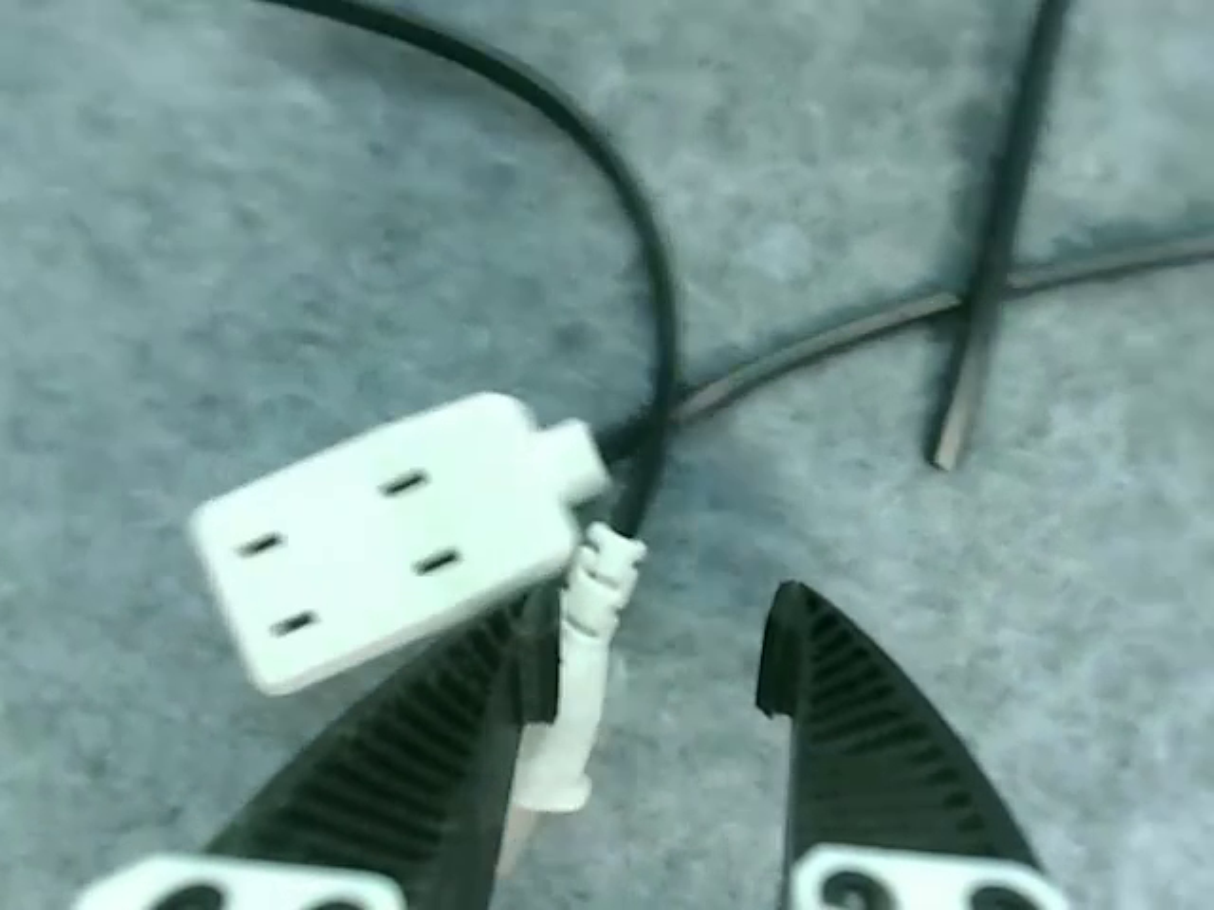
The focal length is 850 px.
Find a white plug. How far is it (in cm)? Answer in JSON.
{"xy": [361, 550], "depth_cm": 11.7}
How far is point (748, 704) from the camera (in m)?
0.131
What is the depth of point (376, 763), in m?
0.090
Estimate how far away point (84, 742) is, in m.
0.145
